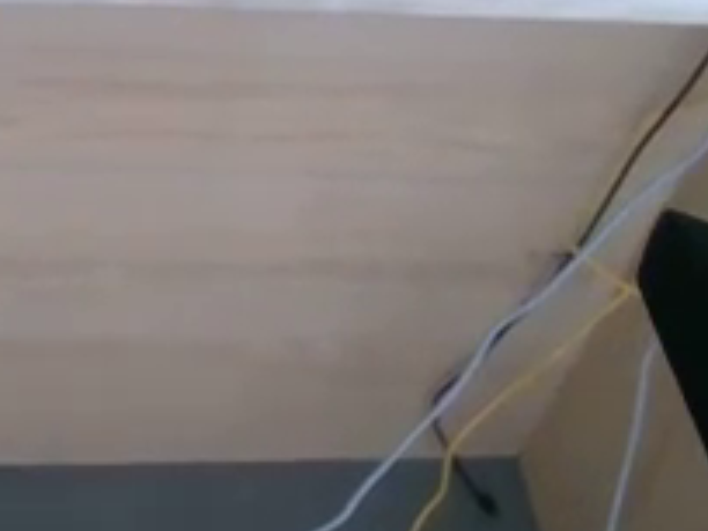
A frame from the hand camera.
Q1. Can you tell how far the spot at pixel [456, 154] is from the camera in metres?
A1. The range from the camera to the spot at pixel [456, 154] is 0.995 metres.

Q2. How far is the spot at pixel [456, 154] located from the spot at pixel [213, 324] in metres?
A2. As the crow flies, the spot at pixel [456, 154] to the spot at pixel [213, 324] is 0.274 metres.

Q3. Tell me how far into the scene the spot at pixel [241, 383] sits, measured from the camera. In metres, please.
A3. Relative to the camera, the spot at pixel [241, 383] sits at a depth of 1.163 metres.

Q4. In this image, is the spot at pixel [255, 421] over 0.7 metres away from the camera? Answer yes or no.
A4. yes

